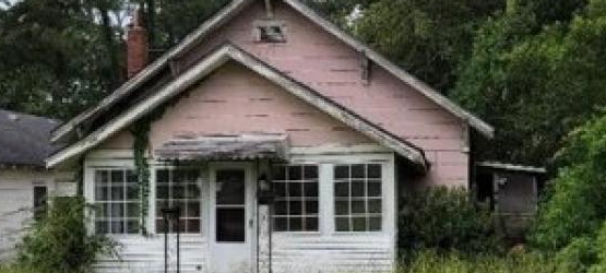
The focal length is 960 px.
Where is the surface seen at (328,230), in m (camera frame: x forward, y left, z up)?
(17.37, -0.46, -1.71)

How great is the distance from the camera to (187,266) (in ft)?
57.9

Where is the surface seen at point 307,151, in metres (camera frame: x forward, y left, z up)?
(17.63, -0.08, -0.27)

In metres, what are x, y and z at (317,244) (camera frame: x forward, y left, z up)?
(17.38, -0.26, -1.95)

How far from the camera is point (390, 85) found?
766 inches

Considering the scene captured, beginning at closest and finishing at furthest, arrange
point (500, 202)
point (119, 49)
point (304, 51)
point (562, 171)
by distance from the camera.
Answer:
point (562, 171)
point (304, 51)
point (500, 202)
point (119, 49)

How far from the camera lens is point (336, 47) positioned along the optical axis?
65.8 ft

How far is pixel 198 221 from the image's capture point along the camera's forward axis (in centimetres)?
1779

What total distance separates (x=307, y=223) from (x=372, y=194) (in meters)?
1.32

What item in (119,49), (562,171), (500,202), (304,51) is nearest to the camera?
(562,171)

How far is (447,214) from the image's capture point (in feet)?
57.7

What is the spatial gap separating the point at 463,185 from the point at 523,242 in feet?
10.6

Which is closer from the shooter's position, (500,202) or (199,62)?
(199,62)

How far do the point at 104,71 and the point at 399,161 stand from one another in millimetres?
25513

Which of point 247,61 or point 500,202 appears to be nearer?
point 247,61

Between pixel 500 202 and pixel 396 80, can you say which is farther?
pixel 500 202

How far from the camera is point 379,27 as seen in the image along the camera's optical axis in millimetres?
28313

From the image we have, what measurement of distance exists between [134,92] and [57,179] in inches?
264

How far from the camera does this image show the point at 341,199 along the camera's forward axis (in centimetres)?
1740

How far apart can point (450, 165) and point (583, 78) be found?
562 cm

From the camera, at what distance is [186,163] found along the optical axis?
17349 millimetres

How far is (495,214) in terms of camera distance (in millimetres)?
18392

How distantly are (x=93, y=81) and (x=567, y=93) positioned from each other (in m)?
23.7
